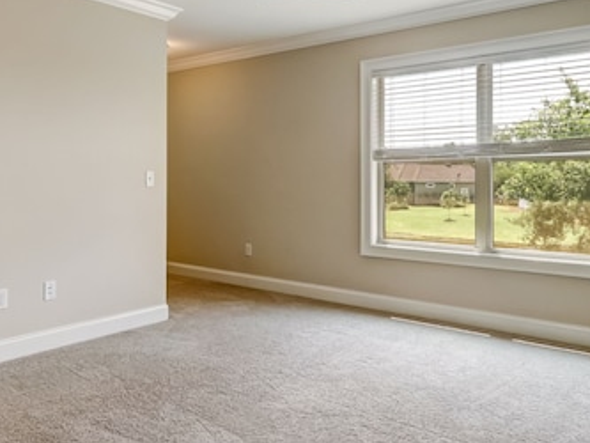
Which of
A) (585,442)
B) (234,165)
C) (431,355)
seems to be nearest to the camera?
(585,442)

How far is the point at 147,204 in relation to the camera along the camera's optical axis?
4.40m

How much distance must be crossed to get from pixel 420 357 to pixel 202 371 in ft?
4.56

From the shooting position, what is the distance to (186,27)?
4813mm

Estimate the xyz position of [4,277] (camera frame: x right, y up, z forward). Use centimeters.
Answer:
(-182, -34, 344)

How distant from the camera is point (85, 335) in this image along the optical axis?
3.93m

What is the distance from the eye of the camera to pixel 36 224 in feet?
11.8

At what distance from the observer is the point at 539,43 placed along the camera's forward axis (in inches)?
162

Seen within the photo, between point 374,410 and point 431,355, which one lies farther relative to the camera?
point 431,355

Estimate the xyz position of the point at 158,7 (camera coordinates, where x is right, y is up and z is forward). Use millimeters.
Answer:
(-1061, 1658, 4179)

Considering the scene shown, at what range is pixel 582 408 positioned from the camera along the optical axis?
3.00 metres

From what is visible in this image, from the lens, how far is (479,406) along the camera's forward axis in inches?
118

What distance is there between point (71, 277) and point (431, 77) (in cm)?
323

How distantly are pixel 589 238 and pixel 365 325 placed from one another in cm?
170

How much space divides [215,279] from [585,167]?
370cm

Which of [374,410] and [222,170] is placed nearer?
[374,410]

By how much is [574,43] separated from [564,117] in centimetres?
52

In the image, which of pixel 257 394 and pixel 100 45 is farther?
pixel 100 45

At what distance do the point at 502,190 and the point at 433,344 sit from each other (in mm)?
1333

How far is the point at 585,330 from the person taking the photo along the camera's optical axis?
4.09 m

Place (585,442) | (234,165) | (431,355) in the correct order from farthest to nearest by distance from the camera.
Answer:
(234,165) → (431,355) → (585,442)

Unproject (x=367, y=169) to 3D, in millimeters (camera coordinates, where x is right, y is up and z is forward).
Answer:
(630, 473, 5005)

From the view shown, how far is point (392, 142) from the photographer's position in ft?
16.3
